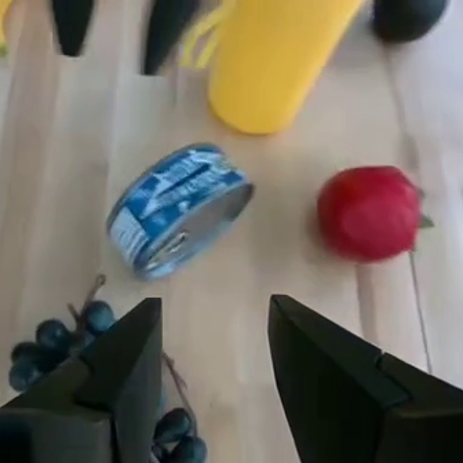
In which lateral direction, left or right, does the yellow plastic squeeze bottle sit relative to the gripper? right
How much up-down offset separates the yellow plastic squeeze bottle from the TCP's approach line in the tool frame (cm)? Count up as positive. 7.8
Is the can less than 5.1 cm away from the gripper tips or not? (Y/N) N
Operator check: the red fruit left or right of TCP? right
